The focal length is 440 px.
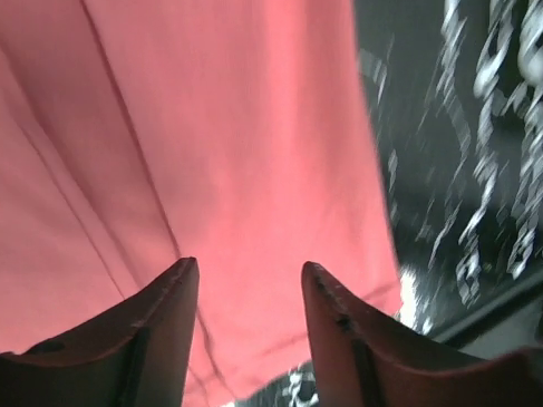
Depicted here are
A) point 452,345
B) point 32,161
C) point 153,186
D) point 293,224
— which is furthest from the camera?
point 452,345

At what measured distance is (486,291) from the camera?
35.0cm

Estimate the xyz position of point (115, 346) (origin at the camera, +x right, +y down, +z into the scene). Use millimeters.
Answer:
(-26, 24, 71)

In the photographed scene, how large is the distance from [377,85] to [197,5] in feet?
0.335

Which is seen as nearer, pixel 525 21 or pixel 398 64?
pixel 398 64

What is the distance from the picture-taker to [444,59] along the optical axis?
24.0cm

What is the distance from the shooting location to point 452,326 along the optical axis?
34.2 cm

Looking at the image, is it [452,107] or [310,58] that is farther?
[452,107]

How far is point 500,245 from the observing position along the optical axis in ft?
1.107

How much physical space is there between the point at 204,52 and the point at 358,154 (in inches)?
3.90

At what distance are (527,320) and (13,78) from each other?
1.454 ft

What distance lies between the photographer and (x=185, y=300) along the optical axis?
0.408 feet

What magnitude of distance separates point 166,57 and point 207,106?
0.083ft

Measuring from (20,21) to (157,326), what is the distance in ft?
0.372

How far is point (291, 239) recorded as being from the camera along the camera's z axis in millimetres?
224

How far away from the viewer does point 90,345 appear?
72 mm

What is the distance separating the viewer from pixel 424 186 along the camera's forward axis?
268 millimetres

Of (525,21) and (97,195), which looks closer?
(97,195)

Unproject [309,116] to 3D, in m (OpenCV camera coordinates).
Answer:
(0.017, -0.040, 0.204)

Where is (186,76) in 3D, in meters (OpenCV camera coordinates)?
(-0.033, -0.050, 0.170)

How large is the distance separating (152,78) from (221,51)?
0.030 metres

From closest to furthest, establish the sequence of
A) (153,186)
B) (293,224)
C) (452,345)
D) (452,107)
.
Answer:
1. (153,186)
2. (293,224)
3. (452,107)
4. (452,345)

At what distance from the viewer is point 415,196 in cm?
26.7
